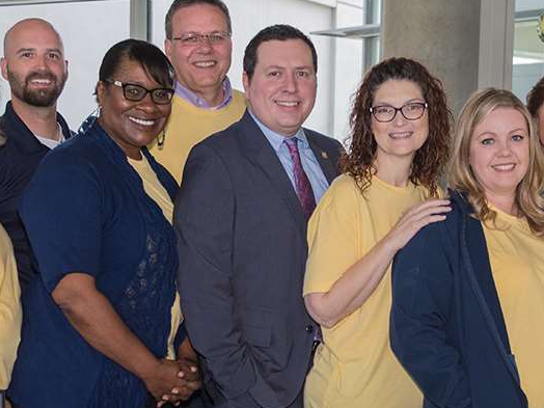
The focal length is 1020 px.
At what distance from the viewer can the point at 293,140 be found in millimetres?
2992

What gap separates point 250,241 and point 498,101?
0.75 meters

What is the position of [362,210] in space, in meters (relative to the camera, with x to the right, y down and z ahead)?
(0.24, 0.02, 2.66)

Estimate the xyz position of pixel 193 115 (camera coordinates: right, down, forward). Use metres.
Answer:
(-0.28, -0.32, 3.69)

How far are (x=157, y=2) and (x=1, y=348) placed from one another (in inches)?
248

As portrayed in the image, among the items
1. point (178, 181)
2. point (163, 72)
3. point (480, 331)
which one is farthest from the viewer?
point (178, 181)

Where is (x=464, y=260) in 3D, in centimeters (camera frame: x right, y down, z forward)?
(47, 14, 248)

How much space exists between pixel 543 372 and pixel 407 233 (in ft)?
1.62

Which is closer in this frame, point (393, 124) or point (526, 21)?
point (393, 124)

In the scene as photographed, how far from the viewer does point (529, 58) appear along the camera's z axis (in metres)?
8.12

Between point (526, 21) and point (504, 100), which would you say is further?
point (526, 21)

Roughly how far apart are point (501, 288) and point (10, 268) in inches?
50.8

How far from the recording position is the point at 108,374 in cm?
281

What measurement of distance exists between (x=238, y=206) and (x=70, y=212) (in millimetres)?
444

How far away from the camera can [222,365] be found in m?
2.73

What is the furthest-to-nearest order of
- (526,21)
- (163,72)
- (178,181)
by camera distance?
(526,21) → (178,181) → (163,72)

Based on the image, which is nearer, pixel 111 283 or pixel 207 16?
pixel 111 283

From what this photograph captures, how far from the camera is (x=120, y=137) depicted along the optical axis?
2922 mm

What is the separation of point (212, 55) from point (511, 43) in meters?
4.68

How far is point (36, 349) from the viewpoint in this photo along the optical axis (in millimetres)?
2855

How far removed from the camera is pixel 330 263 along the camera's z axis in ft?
8.56

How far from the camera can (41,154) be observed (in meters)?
3.32

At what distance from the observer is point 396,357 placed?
260 cm
